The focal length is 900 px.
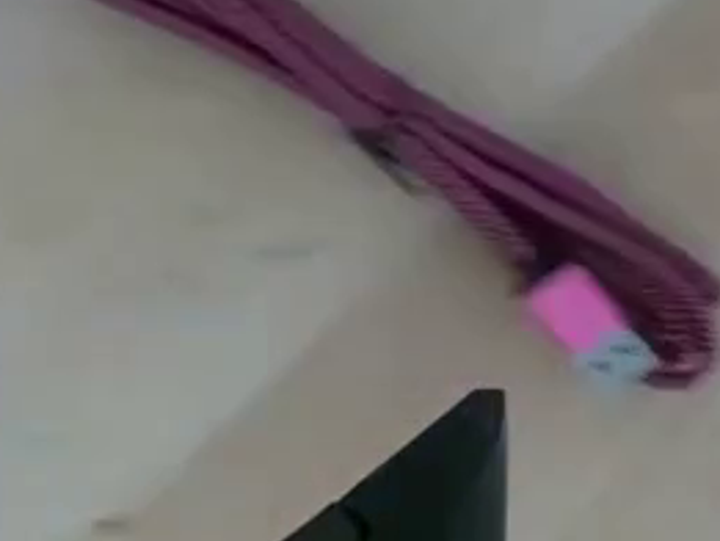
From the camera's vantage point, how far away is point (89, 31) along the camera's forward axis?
0.15m

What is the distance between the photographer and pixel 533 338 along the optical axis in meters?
0.18

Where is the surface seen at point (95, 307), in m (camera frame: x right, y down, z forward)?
(-0.045, 0.006, 0.168)

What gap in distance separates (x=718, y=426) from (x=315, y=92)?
11.5 cm

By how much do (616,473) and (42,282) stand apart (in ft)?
0.40

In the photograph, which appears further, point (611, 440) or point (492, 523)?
point (611, 440)

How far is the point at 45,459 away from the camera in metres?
0.18

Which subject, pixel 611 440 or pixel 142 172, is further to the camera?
pixel 611 440

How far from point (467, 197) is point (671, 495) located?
3.50 inches

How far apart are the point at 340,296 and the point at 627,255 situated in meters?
0.06

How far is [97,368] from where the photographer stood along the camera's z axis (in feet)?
0.56

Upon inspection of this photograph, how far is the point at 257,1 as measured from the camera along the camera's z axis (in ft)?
0.50

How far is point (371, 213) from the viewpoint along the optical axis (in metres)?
0.17

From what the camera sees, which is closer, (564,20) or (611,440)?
(564,20)

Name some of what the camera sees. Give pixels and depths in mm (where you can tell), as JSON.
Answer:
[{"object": "pink plug", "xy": [588, 327], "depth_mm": 168}, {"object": "magenta USB cable", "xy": [285, 73]}]

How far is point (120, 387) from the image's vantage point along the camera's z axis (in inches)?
6.82

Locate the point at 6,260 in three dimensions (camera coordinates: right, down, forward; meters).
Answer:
(-0.058, -0.002, 0.164)

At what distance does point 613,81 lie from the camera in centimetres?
16.6
